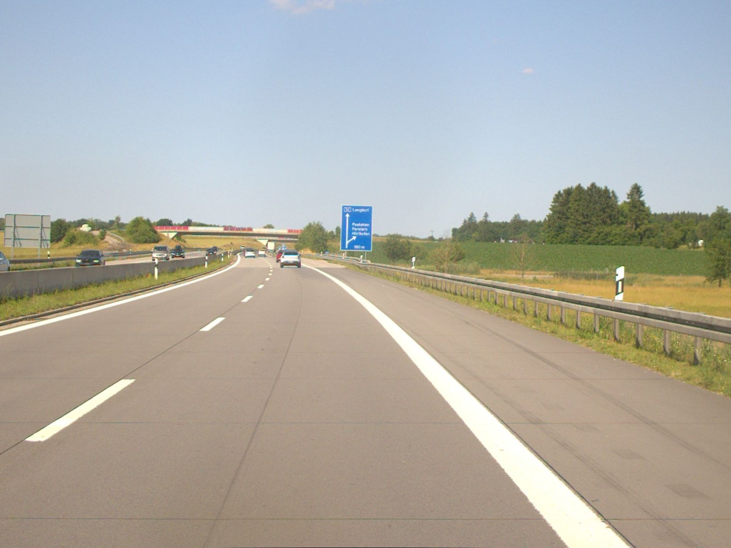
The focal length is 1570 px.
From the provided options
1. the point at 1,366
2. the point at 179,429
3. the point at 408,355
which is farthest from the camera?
the point at 408,355

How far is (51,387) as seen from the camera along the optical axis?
1732cm

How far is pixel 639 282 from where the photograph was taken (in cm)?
2579

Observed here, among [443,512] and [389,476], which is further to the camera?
[389,476]

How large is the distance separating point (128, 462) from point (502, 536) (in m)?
3.64

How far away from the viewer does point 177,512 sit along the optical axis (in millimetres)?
9063

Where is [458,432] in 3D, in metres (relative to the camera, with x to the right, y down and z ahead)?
(0.80, 1.34, 13.40)

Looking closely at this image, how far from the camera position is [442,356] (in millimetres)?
22566

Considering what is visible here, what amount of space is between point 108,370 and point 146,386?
2.58m

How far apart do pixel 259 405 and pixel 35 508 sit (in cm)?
638

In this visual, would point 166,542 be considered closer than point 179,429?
Yes

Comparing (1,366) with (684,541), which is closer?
(684,541)

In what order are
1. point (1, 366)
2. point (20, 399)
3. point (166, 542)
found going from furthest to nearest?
point (1, 366)
point (20, 399)
point (166, 542)

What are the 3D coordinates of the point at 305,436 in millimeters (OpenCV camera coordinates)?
(-487, 1323, 12787)

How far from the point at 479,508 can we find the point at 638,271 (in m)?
17.1

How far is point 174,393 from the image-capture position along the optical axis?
1666 cm

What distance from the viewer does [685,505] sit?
9391 mm

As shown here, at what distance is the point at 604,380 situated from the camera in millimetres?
18594

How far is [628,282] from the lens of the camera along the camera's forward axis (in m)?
25.6

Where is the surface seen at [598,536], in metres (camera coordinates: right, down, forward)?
(1.29, 1.44, 8.67)

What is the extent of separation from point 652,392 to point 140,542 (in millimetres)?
9882

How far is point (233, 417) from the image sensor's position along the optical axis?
14.3 m

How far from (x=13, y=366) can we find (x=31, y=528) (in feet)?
39.4
